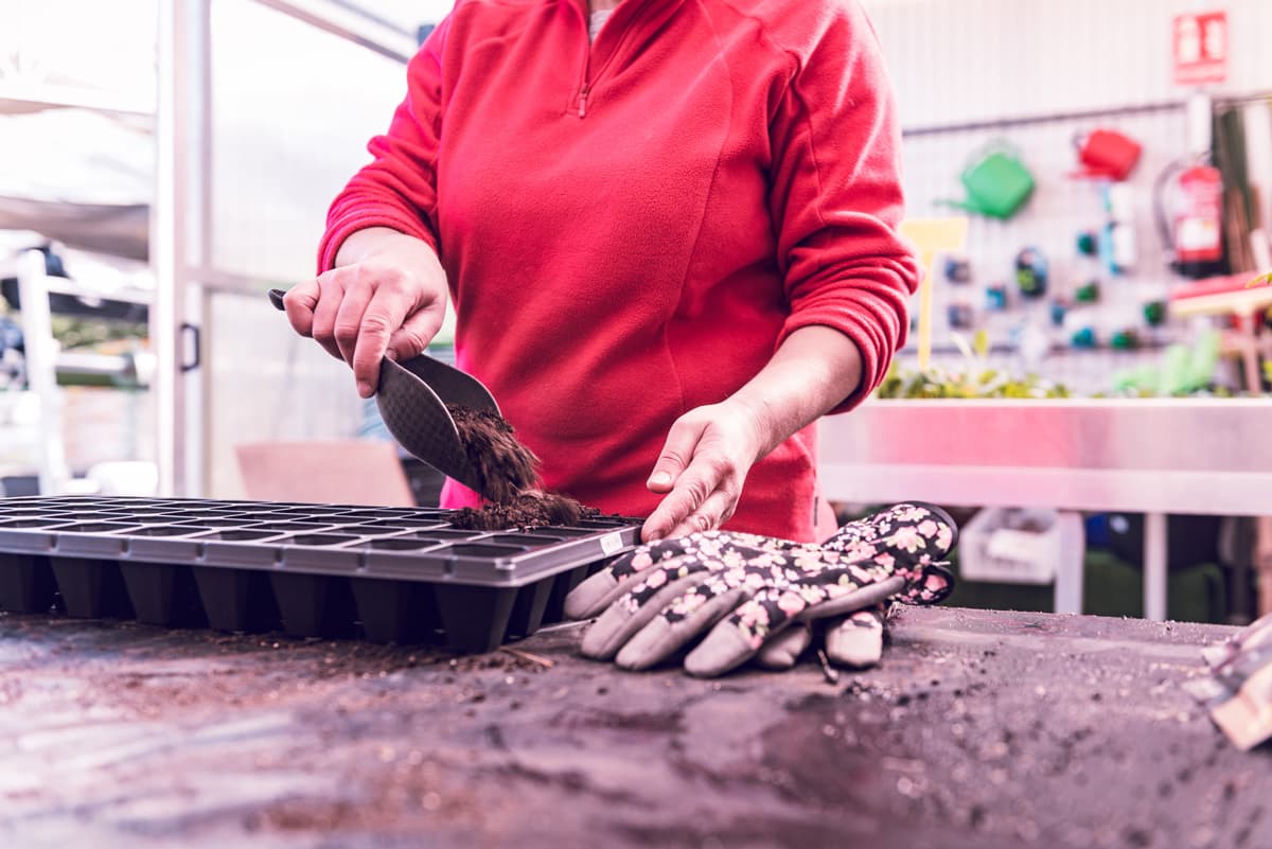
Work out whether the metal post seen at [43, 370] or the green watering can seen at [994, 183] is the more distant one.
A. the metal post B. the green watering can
B
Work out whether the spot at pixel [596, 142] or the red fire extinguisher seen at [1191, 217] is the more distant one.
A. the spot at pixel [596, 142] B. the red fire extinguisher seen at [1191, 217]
B
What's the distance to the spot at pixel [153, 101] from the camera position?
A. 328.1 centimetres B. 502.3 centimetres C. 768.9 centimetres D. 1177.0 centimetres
A
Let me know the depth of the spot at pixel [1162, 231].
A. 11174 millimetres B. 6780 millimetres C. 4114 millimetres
C
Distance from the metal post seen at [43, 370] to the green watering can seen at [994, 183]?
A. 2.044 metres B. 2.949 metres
B
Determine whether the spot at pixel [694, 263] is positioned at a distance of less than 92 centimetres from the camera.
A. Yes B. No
B
